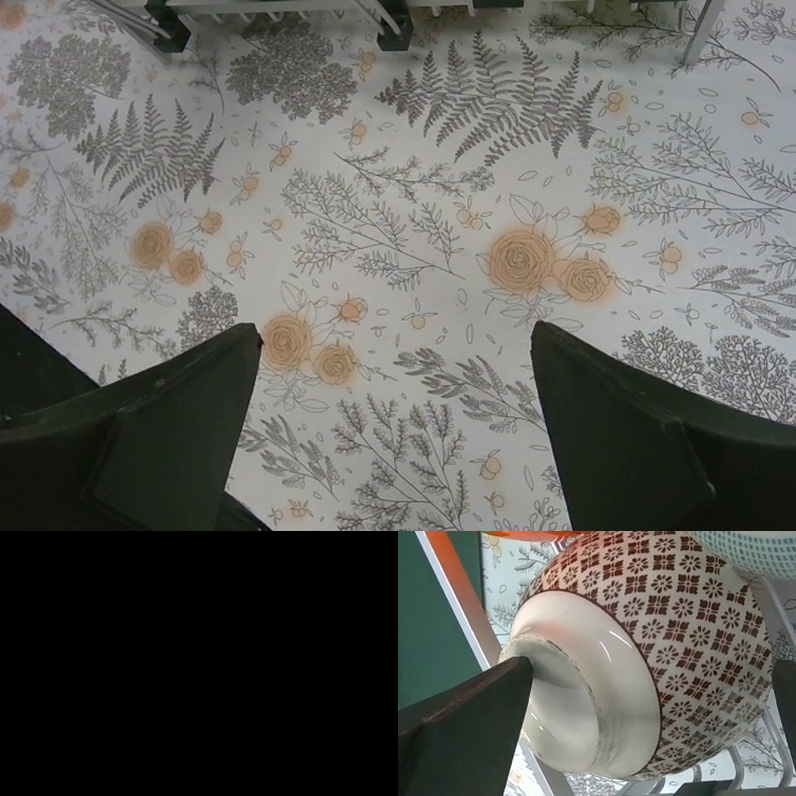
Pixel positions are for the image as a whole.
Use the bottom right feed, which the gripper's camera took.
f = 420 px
1. Q: how far are the fingertips from the brown-patterned bowl at pixel [673, 609]? In centimeters, please. No need to be exact. Write numbers in words.
Three centimetres
